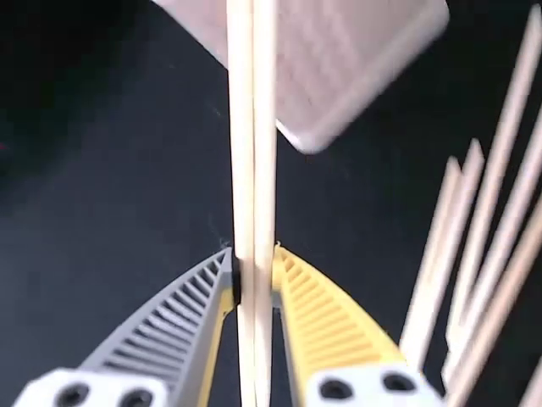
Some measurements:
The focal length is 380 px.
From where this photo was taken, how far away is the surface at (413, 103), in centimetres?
27.8
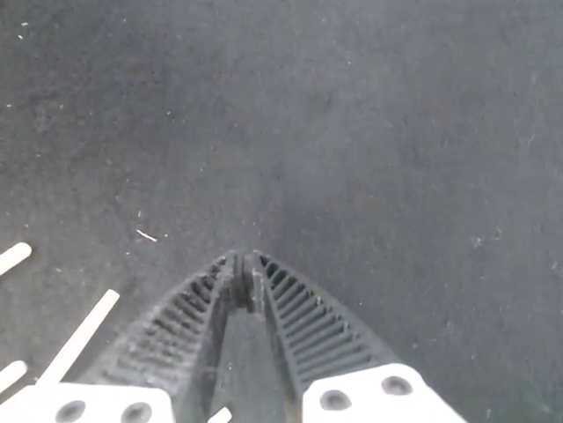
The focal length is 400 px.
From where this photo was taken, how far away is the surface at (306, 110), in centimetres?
16.8
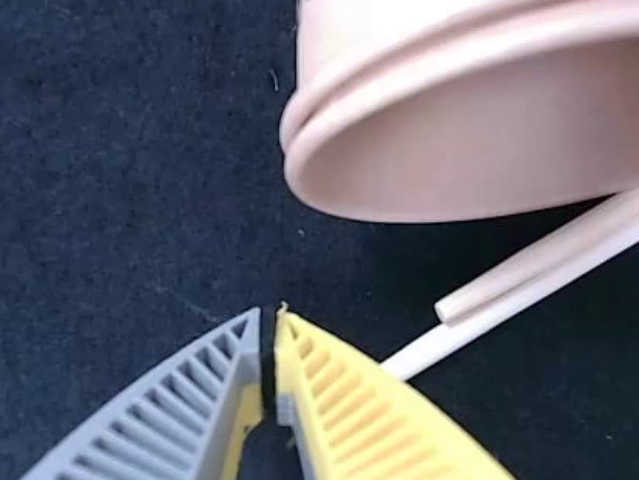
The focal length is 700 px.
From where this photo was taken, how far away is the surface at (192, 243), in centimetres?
14.2
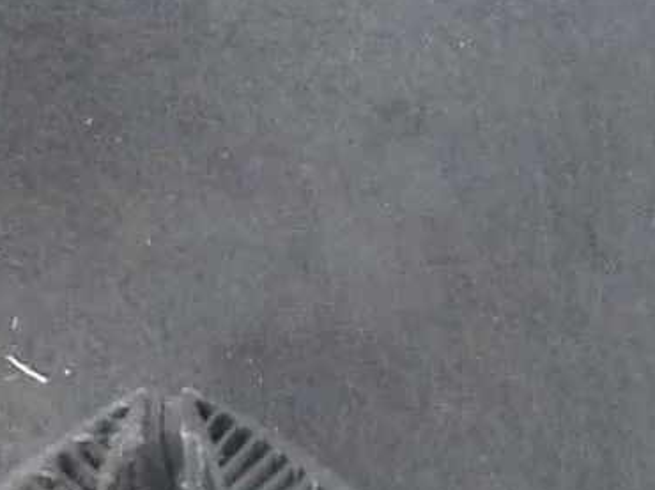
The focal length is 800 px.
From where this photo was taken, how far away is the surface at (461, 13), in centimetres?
17.8
